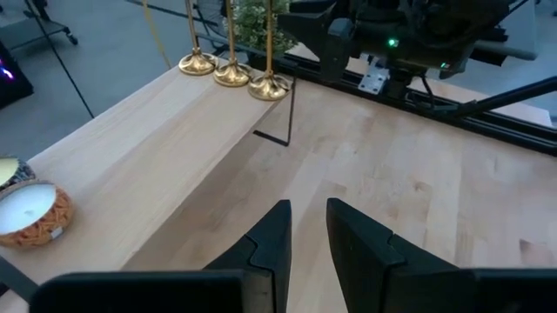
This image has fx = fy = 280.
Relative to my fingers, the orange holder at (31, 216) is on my left.
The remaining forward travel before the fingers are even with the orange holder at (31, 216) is 112 mm.
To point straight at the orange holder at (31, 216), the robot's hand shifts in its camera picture down.
